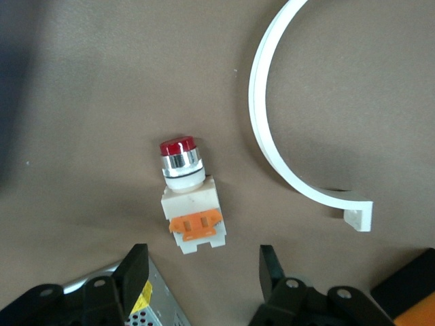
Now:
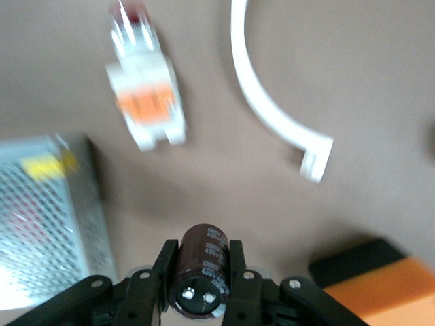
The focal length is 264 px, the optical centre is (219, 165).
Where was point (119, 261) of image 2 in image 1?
out of view
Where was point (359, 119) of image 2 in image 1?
[384, 159]
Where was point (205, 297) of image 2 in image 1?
out of view
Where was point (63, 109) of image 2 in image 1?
[117, 234]
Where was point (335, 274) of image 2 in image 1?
[399, 298]
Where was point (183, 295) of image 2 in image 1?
out of view
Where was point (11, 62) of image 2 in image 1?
[58, 210]
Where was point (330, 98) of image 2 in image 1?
[354, 150]
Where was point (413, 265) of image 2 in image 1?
out of view
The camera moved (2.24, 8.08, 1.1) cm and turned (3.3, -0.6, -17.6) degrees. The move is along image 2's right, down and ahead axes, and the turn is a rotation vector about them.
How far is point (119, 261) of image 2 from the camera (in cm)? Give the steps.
Same point in image 1: out of view, so can't triangulate
Depth ≈ 21.8 cm
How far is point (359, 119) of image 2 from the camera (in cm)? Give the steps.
Same point in image 1: (384, 159)
Lens distortion: small
Without the rotation = (384, 159) rotated by (-3.3, 0.6, 17.6) degrees = (380, 225)
Disparity in y = 225 - 119 = 106 px
Pixels from centre = 225 - 165 = 60 px
Depth = (focal length · move down - pixels from centre · move ahead) / disparity = (264 · 8.08 - 60 · 1.1) / 106 = (2133.12 - 66) / 106 = 2067.12 / 106 = 19.5 cm
